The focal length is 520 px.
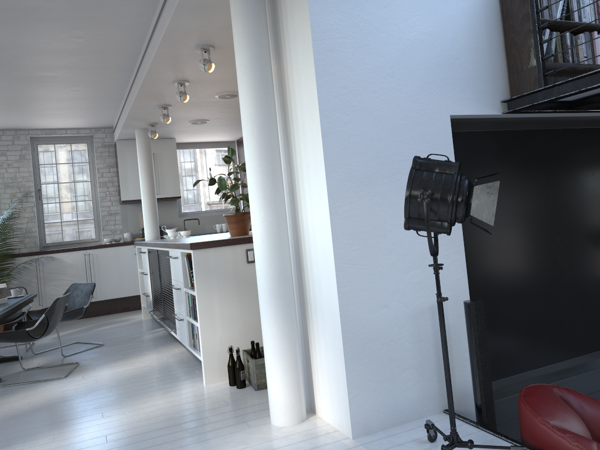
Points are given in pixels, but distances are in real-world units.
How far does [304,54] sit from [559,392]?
2585 mm

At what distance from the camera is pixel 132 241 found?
29.5 ft

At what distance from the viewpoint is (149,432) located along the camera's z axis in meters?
3.45

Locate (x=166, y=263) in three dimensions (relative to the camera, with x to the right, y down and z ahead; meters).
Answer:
(-1.48, 0.66, 5.75)

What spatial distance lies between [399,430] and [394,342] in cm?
51

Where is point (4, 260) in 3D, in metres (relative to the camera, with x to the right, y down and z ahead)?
(-4.53, 0.86, 7.96)

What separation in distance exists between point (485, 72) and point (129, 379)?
3968 mm

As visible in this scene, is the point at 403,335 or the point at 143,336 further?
the point at 143,336

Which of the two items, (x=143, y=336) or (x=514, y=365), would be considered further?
(x=143, y=336)

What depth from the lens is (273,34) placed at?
3.62 metres

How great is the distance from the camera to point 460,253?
11.3ft

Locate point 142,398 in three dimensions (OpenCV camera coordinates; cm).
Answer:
(-126, 156, 417)

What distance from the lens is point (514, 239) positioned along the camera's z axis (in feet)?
12.4

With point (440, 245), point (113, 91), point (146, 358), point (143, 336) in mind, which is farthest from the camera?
point (113, 91)

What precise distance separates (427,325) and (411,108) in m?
1.39

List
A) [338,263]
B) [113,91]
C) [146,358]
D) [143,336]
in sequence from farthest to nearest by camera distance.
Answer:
[113,91] → [143,336] → [146,358] → [338,263]

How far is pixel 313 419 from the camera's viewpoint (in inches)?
134

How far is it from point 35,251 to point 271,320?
671 centimetres

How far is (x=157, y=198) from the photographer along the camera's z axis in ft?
30.6

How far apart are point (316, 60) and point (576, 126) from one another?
2.35m

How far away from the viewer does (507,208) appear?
3776 millimetres

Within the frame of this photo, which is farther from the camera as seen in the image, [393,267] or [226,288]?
[226,288]

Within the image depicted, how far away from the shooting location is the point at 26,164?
29.3 ft
